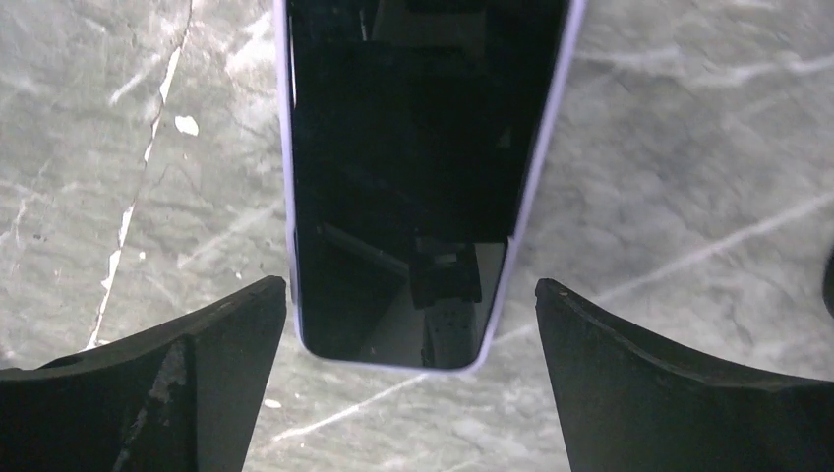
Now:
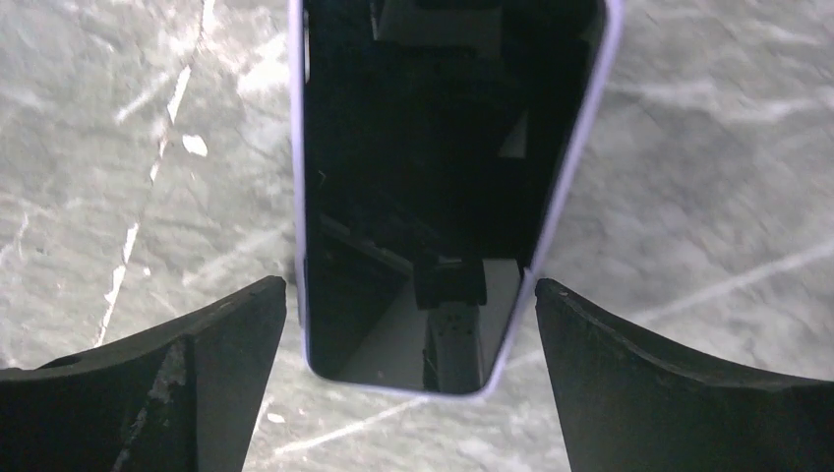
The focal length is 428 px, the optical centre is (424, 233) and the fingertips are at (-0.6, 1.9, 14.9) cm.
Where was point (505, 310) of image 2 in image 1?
[492, 281]
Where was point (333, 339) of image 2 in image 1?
[327, 315]
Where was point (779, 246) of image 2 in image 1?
[752, 210]
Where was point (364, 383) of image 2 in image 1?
[357, 360]
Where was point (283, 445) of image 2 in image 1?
[281, 432]
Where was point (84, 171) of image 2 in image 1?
[79, 154]
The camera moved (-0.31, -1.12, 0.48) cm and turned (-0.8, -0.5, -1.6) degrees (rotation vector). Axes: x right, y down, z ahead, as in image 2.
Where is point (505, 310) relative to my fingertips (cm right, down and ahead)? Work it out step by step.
Match in image 1: (492, 281)
Lens distortion: small
Without the rotation = (492, 281) rotated by (0.8, 0.5, 1.6) degrees = (494, 277)
Shift in y = 277 - 310 = -33 px
Pixels from centre = 277 - 233 = 44 px
Depth = (focal length * move down - pixels from centre * move ahead) / shift = (428 * (-1.12) - 44 * 0.48) / (-33) = (-479.36 - 21.12) / (-33) = -500.48 / (-33) = 15.2 cm
Right of the camera = (x - centre x) * depth / focal length = (505 - 424) * 15.2 / 428 = 2.9 cm
Down from the camera = (y - centre y) * depth / focal length = (310 - 233) * 15.2 / 428 = 2.7 cm
From the fingertips = (right, down, depth) - fingertips = (2.9, 2.7, 15.2) - (-0.6, 1.9, 14.9) = (3.5, 0.8, 0.3) cm
Is that point where the fingertips would close? maybe
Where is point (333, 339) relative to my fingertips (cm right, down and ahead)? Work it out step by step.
Match in image 1: (327, 315)
Lens distortion: small
Without the rotation = (327, 315) rotated by (0.8, 0.5, 1.6) degrees = (329, 306)
Shift in y = 306 - 339 = -33 px
Pixels from centre = 306 - 233 = 73 px
Depth = (focal length * move down - pixels from centre * move ahead) / shift = (428 * (-1.12) - 73 * 0.48) / (-33) = (-479.36 - 35.04) / (-33) = -514.4 / (-33) = 15.6 cm
Right of the camera = (x - centre x) * depth / focal length = (333 - 424) * 15.6 / 428 = -3.3 cm
Down from the camera = (y - centre y) * depth / focal length = (339 - 233) * 15.6 / 428 = 3.9 cm
From the fingertips = (right, down, depth) - fingertips = (-3.3, 3.9, 15.6) - (-0.6, 1.9, 14.9) = (-2.7, 2.0, 0.7) cm
Is that point where the fingertips would close? maybe
